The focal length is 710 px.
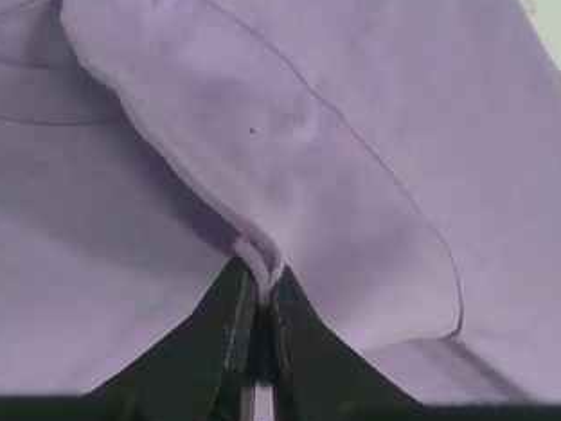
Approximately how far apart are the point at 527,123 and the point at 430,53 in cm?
7.3

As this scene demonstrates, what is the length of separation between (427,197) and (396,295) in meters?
0.05

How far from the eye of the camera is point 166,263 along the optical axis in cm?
27.4

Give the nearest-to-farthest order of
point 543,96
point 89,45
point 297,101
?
point 89,45
point 297,101
point 543,96

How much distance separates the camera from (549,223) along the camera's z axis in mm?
366

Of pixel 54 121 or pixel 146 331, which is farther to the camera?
pixel 146 331

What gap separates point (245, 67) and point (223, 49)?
11mm

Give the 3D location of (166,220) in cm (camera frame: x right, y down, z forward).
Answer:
(-4.3, 0.4, 26.7)

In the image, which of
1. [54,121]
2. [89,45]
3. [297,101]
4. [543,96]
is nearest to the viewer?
[89,45]

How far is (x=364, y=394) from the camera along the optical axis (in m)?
0.08

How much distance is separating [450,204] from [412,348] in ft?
0.25

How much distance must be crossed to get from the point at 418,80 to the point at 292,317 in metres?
0.21

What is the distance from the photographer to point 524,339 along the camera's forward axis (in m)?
0.37

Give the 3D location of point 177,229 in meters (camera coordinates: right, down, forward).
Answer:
(-0.040, 0.007, 0.270)

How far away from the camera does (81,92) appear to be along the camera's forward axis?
9.28 inches

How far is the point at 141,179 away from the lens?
0.840 ft

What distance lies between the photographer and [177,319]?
0.28m

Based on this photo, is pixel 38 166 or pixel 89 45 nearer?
pixel 89 45

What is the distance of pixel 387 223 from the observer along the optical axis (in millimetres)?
302

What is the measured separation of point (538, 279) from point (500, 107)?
9.7cm

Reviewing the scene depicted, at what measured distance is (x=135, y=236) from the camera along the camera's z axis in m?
0.26

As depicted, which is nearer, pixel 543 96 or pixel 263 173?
pixel 263 173

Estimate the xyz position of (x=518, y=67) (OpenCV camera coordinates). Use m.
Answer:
(0.111, -0.067, 0.330)
